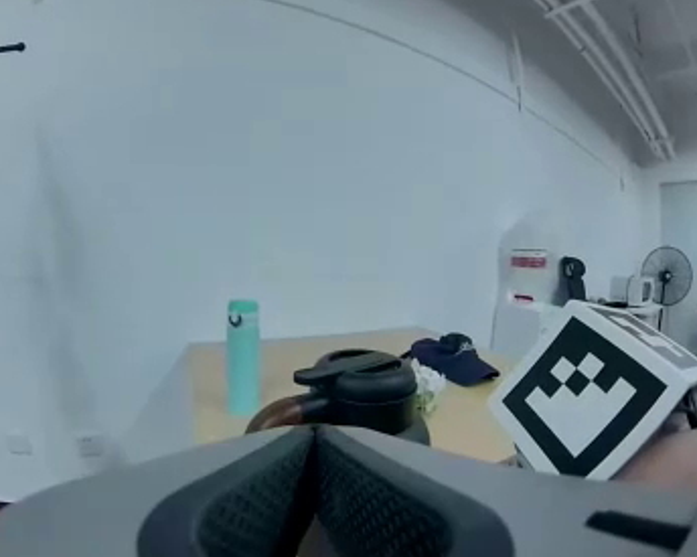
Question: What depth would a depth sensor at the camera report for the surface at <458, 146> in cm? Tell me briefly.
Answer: Close to 164.9 cm.

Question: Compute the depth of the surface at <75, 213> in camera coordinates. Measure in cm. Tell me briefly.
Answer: 78.1 cm or so.

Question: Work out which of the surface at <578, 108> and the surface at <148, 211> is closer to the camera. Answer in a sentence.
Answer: I'd say the surface at <148, 211>.

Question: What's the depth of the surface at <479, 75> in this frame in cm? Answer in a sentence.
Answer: It's roughly 173.8 cm from the lens.

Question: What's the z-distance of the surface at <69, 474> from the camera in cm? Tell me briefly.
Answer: 79.4 cm from the camera.

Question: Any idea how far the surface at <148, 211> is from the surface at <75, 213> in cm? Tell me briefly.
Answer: Around 25.4 cm, point to point.

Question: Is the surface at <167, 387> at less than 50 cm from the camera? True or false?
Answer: False.

